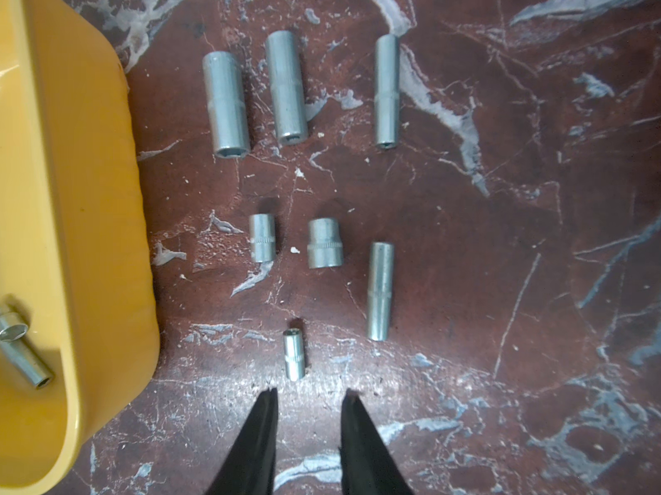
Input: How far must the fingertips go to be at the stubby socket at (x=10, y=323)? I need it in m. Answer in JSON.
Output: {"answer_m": 0.232}
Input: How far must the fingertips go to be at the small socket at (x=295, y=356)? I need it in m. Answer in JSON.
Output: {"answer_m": 0.060}
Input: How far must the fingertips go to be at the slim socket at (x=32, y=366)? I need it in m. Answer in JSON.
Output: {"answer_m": 0.222}
